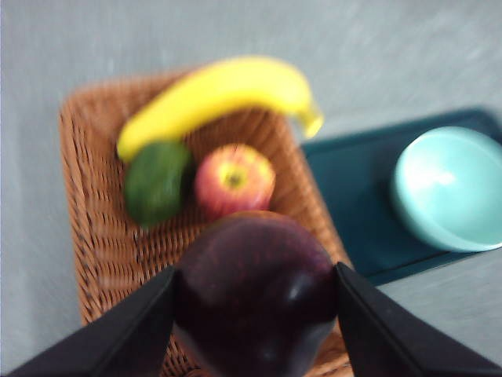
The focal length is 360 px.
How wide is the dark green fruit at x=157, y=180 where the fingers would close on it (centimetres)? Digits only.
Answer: 5.4
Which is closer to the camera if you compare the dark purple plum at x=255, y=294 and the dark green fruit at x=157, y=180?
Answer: dark purple plum
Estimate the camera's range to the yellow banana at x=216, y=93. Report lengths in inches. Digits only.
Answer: 12.6
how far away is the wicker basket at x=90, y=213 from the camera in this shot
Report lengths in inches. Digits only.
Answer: 11.4
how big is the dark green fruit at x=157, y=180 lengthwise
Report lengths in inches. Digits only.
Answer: 3.0
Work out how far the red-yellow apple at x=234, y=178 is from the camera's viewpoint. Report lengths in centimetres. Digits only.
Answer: 29.6
